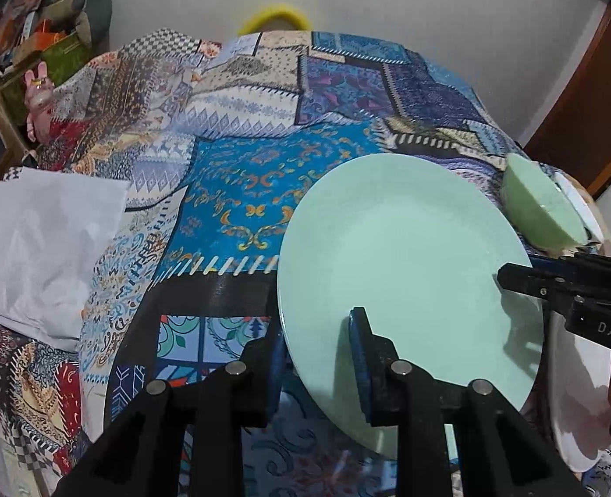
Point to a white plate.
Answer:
(579, 408)

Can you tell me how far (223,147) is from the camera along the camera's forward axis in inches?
12.56

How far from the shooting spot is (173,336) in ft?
0.466

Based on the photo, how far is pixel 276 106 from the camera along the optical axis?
1.243 feet

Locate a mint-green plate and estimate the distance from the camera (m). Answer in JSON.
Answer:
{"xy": [404, 268], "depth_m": 0.145}

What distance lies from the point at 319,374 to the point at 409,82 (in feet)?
2.069

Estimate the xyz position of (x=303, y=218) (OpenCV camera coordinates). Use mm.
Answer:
(-1, -15, 136)

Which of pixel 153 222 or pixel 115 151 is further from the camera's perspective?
pixel 115 151

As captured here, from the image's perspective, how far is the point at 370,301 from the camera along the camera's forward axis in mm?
132

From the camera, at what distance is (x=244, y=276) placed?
0.536 feet

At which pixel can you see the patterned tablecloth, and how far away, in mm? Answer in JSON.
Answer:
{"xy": [233, 193], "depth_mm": 207}

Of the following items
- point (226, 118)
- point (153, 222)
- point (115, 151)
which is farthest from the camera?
point (115, 151)

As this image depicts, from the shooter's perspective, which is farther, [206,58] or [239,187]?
[206,58]

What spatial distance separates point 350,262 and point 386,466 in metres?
0.120

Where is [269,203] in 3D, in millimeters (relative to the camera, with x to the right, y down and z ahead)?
(-26, -33, 195)

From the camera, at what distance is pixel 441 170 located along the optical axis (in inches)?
6.76

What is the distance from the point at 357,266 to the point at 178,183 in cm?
26.8

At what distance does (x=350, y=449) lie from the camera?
11.3 cm

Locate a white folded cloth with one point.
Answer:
[45, 250]

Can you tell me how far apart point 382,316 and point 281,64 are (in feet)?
1.855

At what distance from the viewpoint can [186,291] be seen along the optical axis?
15.8 centimetres
